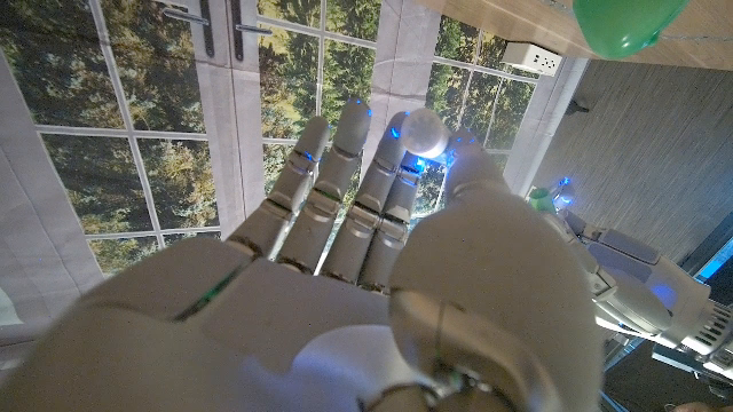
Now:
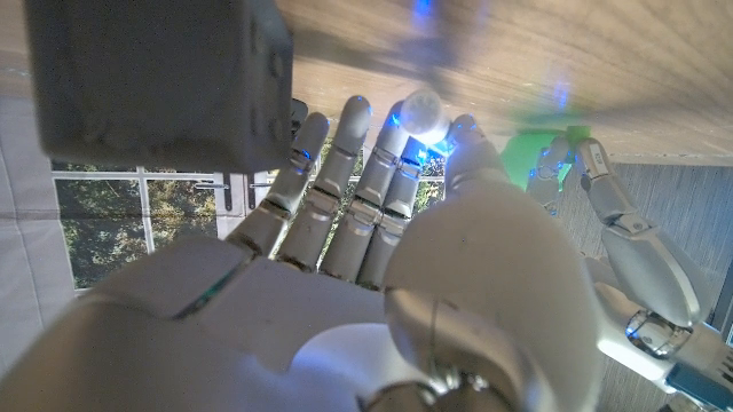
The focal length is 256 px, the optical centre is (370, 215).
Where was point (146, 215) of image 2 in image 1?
[104, 42]
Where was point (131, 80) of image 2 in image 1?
out of view
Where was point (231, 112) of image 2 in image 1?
out of view
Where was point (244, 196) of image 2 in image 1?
[229, 40]
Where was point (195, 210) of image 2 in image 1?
[168, 47]
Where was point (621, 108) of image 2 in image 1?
out of view
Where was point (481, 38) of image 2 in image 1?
out of view
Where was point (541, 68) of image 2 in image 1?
out of view
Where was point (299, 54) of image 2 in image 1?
out of view
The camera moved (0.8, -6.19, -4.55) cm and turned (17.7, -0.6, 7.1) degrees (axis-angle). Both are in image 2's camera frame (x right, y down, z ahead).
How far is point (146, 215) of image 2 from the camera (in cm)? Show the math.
In image 1: (104, 42)
Lens distortion: small, but non-square pixels can throw off triangulation
Depth ≈ 48.6 cm
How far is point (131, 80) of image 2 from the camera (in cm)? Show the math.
In image 1: out of view, so can't triangulate
Depth ≈ 6.6 cm
